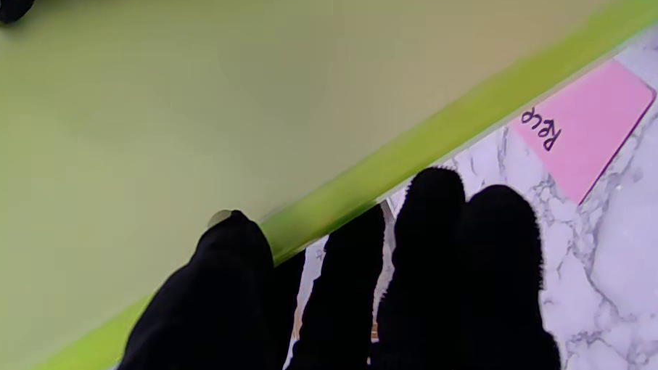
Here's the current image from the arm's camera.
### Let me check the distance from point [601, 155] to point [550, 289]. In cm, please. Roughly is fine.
10 cm

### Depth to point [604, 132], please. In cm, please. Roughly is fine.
23 cm

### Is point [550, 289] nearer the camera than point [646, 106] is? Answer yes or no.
no

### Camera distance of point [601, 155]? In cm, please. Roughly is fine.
23 cm

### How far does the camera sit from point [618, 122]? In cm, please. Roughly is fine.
22 cm

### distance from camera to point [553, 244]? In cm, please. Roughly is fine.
28 cm

